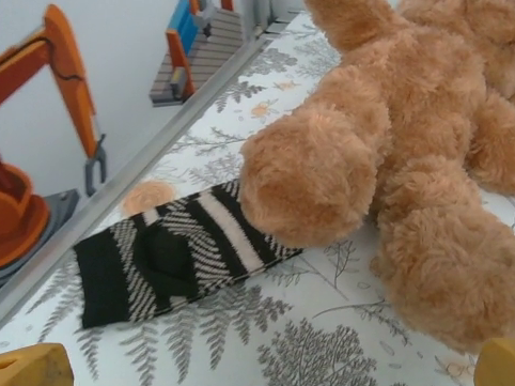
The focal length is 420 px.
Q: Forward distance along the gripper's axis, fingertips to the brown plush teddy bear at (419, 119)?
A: 170 mm
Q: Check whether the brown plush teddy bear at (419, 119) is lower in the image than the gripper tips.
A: No
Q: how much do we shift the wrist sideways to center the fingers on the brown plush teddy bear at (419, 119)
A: Right 86 mm
